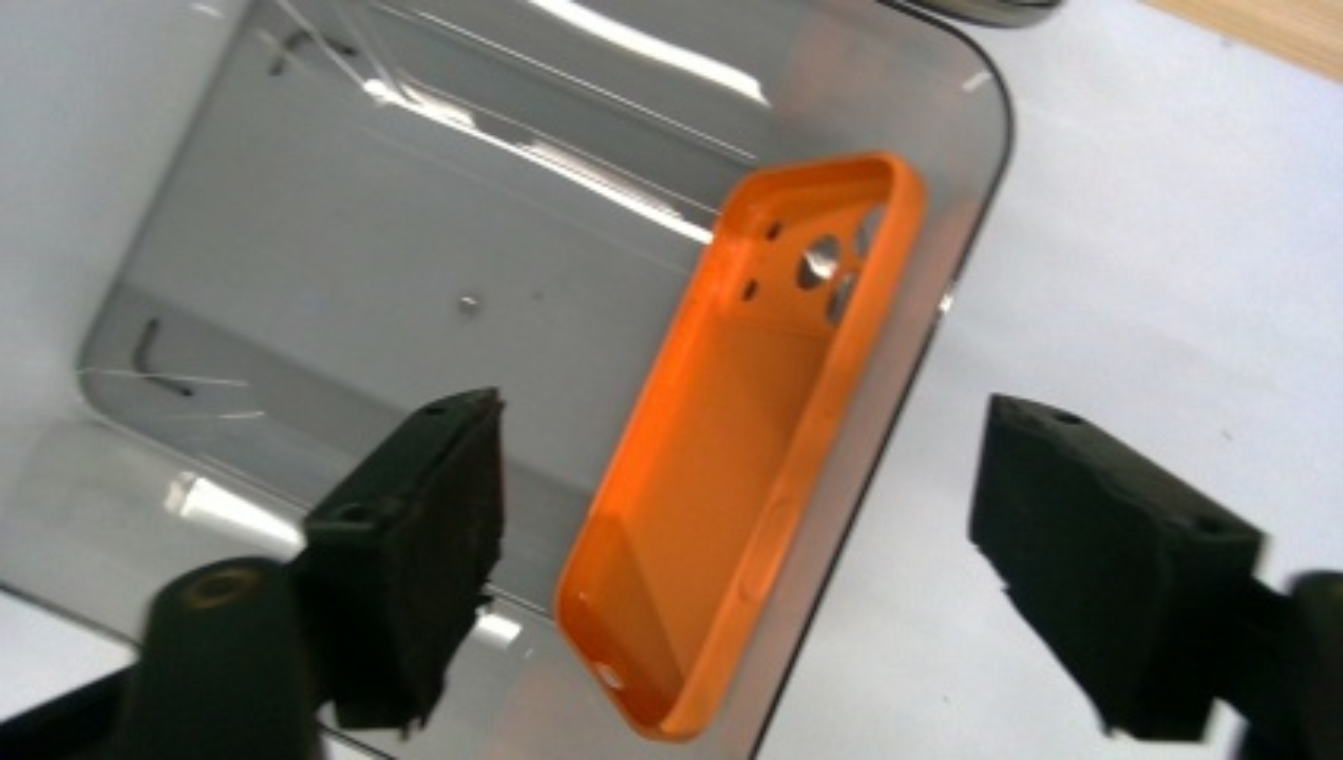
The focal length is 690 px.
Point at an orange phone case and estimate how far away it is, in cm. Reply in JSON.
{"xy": [660, 508], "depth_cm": 20.4}
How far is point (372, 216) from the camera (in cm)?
22.9
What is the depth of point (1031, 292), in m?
0.230
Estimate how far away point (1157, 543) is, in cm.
6.5
